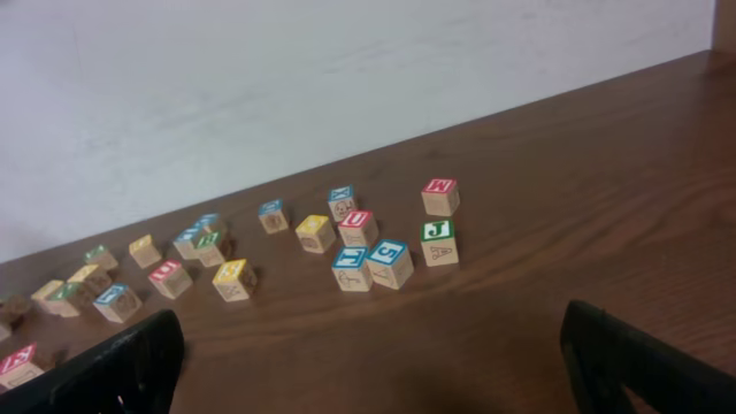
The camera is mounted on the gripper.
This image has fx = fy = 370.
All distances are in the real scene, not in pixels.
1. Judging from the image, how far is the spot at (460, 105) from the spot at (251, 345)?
About 18.3 inches
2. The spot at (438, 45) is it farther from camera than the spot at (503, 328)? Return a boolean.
True
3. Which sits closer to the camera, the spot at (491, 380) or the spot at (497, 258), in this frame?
The spot at (491, 380)
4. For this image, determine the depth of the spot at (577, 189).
About 15.2 inches
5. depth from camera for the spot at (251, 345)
About 13.2 inches
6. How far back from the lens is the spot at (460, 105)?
About 23.5 inches
